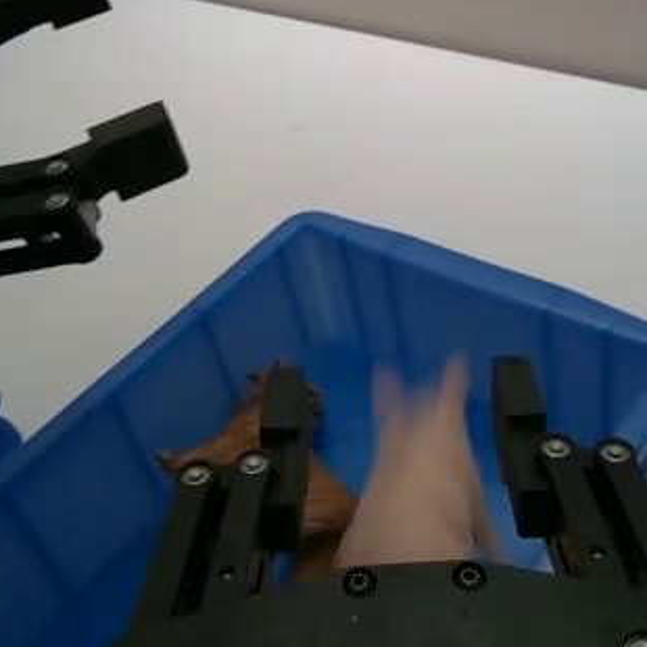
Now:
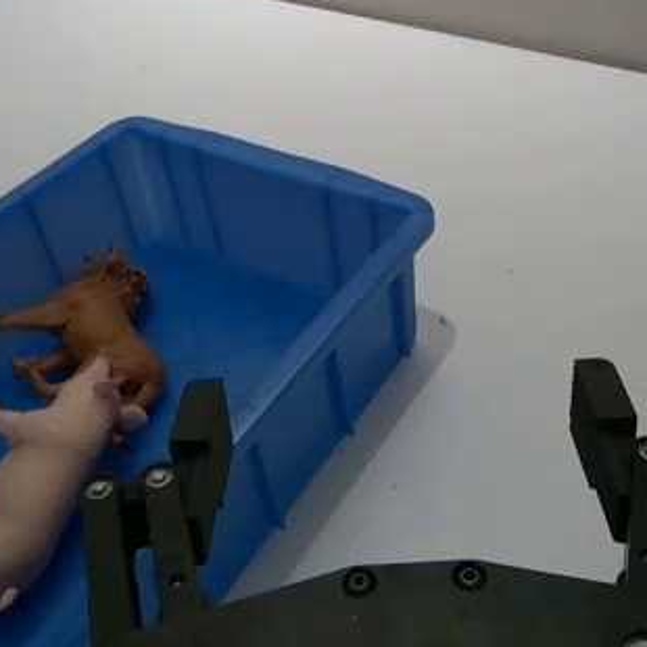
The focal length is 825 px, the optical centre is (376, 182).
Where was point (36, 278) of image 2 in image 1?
[211, 401]
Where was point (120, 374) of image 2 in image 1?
[316, 523]
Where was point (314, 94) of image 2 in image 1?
[485, 161]
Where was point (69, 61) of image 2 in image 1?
[217, 120]
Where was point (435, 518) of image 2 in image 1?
out of view
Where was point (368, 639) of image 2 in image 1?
on the gripper
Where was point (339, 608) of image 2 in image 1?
on the gripper
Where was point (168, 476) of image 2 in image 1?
on the gripper
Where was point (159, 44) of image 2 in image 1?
[310, 100]
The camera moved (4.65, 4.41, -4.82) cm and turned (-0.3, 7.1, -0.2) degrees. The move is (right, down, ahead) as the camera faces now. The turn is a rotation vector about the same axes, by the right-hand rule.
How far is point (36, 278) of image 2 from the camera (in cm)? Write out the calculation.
Match in image 1: (211, 401)
Lens distortion: small
Corrected for the turn = (211, 401) rotated by (0.3, -7.1, 0.2) degrees = (101, 403)
Parallax in y = 403 − 278 = 125 px
Pixels from centre = 403 − 182 = 221 px
Depth = (focal length × move down − pixels from centre × move ahead) ÷ parallax = (825 × 4.41 − 221 × (-4.82)) ÷ 125 = (3638.25 − (-1065.22)) ÷ 125 = 4703.47 ÷ 125 = 37.6 cm
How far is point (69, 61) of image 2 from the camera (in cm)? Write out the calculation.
Match in image 1: (217, 120)
Lens distortion: small
Corrected for the turn = (217, 120) rotated by (0.3, -7.1, 0.2) degrees = (108, 113)
Parallax in y = 113 − 61 = 52 px
Pixels from centre = 113 − 182 = -69 px
Depth = (focal length × move down − pixels from centre × move ahead) ÷ parallax = (825 × 4.41 − (-69) × (-4.82)) ÷ 52 = (3638.25 − 332.58) ÷ 52 = 3305.67 ÷ 52 = 63.6 cm
